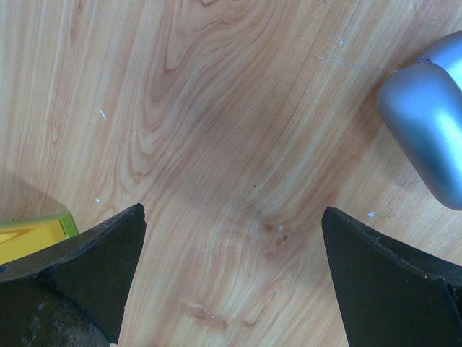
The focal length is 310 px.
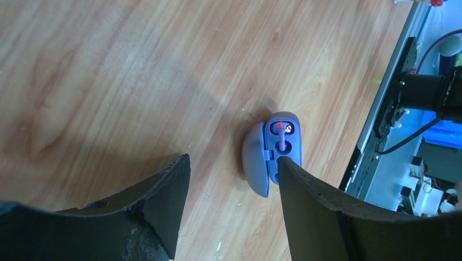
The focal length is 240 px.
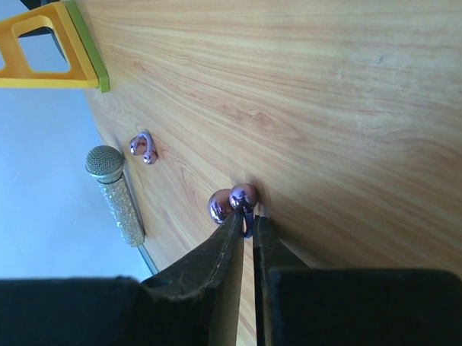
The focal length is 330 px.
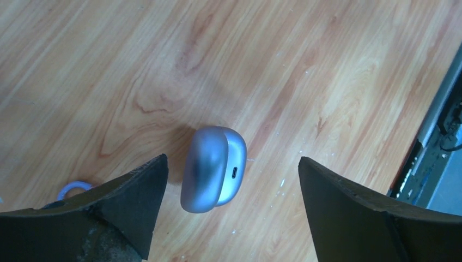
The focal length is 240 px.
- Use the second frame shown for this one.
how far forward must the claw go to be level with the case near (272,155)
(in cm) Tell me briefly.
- The case near (272,155) is 1.6 cm ahead.
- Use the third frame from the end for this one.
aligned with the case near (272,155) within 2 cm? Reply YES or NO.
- NO.
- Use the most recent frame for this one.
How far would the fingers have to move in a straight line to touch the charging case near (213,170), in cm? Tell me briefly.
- Looks like 1.6 cm.
